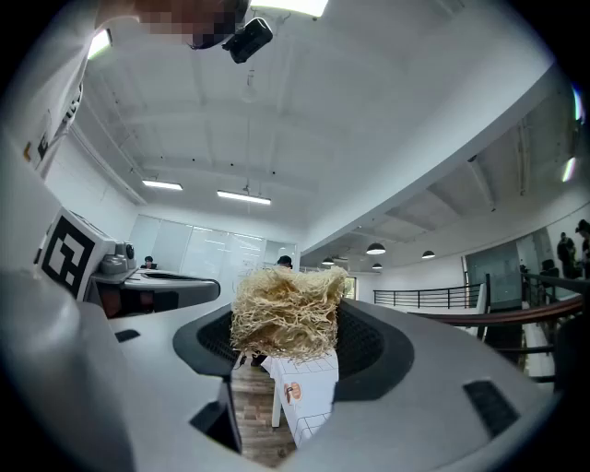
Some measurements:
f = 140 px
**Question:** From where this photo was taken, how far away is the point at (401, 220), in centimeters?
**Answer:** 408.3

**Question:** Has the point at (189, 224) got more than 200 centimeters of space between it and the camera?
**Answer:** Yes.

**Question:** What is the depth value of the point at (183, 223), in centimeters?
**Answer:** 347.5

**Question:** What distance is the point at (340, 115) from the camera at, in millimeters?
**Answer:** 1864

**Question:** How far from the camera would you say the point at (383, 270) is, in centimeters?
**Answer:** 629.9

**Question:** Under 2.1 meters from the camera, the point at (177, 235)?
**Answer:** No.

